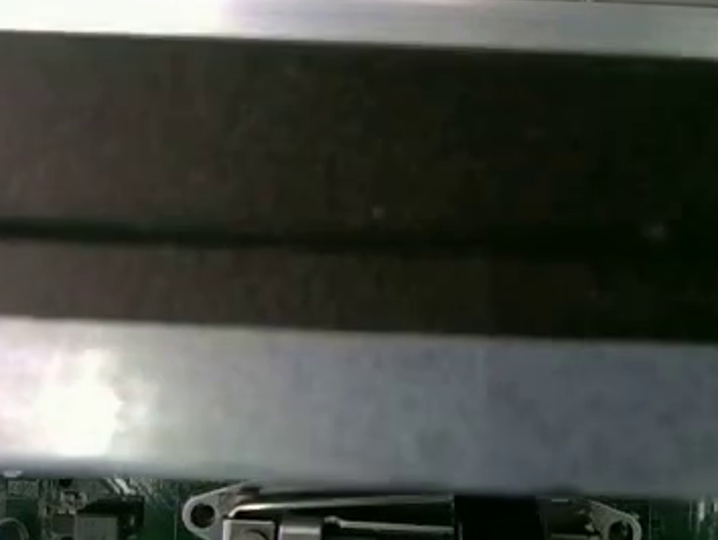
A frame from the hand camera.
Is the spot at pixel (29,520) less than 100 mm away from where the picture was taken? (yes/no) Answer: No
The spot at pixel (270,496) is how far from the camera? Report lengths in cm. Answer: Close to 18.6 cm.
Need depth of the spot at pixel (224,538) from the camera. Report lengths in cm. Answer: 18.5 cm.
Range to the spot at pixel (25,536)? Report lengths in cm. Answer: About 19.4 cm.
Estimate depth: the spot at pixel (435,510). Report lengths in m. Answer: Looks like 0.181 m.
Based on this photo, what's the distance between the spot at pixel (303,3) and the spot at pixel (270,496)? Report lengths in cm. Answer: 12.4 cm
